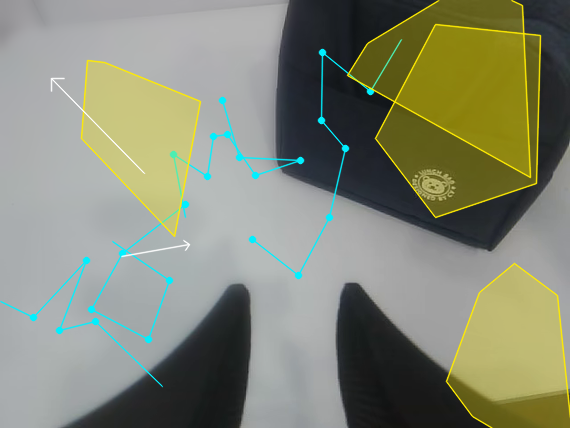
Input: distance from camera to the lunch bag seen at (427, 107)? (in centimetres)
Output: 29.3
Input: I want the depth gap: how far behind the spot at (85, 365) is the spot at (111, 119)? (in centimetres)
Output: 14.9
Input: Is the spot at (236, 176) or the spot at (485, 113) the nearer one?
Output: spot at (485, 113)
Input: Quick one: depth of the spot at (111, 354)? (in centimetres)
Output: 31.0
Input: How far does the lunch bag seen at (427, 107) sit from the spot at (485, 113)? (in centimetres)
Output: 3.5
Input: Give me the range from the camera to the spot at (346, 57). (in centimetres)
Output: 29.1
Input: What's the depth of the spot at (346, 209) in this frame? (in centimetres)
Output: 38.4
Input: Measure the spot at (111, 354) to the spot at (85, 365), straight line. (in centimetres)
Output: 1.8
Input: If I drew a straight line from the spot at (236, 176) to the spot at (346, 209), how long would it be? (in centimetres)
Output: 10.6
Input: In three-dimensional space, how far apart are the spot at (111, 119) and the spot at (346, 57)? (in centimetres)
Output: 27.4
